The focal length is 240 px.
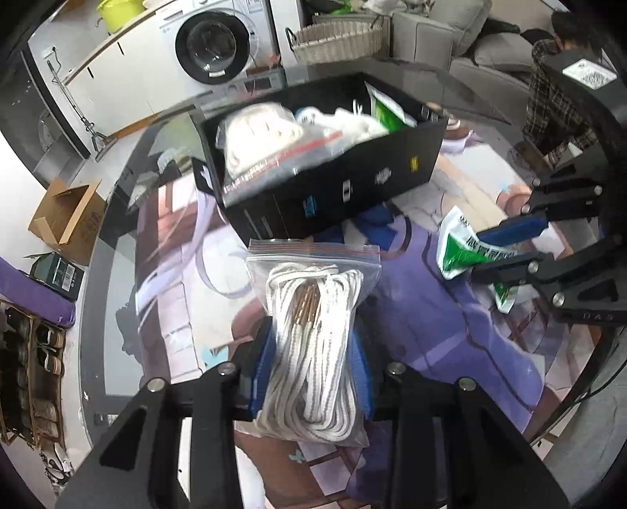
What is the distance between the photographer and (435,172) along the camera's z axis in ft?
0.677

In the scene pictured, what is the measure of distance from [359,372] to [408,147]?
146 millimetres

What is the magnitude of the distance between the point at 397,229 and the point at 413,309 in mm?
65

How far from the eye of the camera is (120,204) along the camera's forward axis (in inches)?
10.98

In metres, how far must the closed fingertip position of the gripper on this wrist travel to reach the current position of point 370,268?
0.046

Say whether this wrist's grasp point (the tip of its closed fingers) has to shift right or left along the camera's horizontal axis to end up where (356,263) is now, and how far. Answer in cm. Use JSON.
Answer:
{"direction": "right", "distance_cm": 2.6}

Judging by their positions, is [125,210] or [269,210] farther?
[125,210]

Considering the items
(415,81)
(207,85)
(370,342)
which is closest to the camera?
(370,342)

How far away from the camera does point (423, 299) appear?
0.507 feet

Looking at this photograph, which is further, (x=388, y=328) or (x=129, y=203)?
(x=129, y=203)

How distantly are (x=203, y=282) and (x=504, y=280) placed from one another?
21.6 centimetres

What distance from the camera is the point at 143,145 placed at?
0.348 metres

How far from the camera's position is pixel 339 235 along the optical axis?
0.608ft

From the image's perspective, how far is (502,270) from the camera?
0.379ft

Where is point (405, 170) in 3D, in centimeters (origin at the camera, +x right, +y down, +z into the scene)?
(7.3, -7.0, 16.9)

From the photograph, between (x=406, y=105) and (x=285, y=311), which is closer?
(x=285, y=311)

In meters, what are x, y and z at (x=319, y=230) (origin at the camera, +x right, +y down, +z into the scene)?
(0.006, -0.023, 0.185)

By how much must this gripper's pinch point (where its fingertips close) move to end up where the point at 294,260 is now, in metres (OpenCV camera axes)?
(-0.010, -0.035, 0.006)

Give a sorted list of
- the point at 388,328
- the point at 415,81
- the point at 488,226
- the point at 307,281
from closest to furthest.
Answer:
the point at 307,281, the point at 388,328, the point at 488,226, the point at 415,81

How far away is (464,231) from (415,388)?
0.420 ft

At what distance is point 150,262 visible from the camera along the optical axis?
196 millimetres

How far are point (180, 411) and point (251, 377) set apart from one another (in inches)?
1.19

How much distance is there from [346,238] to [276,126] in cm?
9.7

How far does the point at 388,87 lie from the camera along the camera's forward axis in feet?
0.556

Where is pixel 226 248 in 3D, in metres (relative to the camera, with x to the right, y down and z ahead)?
(-0.071, -0.010, 0.192)

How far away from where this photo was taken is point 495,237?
133 millimetres

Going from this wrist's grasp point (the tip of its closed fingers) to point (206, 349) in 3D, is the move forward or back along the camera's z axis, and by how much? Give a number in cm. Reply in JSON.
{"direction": "forward", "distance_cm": 2.5}
